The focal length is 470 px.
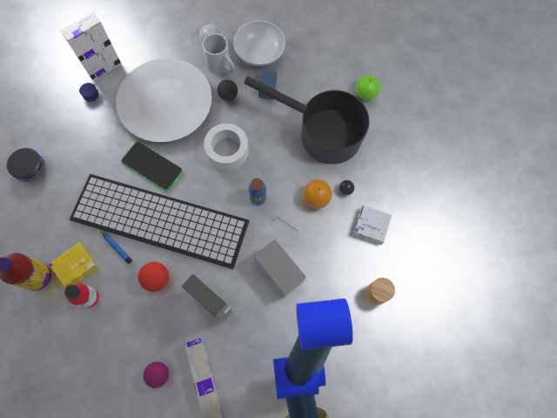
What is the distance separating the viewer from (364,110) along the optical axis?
120.5cm

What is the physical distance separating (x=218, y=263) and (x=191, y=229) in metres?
0.110

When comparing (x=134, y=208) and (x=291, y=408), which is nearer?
(x=291, y=408)

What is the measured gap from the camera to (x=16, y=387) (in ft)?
3.510

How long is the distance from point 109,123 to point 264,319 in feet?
2.209

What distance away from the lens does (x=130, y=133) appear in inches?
49.98

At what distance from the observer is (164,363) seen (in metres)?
1.090

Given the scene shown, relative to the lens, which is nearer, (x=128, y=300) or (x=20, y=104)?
(x=128, y=300)

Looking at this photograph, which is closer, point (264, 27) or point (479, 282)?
point (479, 282)

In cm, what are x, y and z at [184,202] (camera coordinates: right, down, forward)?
(-24.1, -1.7, 119.7)

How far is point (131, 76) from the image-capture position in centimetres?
130.2

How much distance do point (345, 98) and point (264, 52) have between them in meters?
0.293

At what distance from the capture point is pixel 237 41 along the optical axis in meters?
1.335

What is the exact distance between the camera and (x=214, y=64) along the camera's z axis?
1.287 meters

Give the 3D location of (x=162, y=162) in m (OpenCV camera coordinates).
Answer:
(-0.306, -0.123, 1.236)

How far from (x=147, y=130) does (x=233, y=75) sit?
0.948ft

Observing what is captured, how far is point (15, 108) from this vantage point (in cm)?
128.7
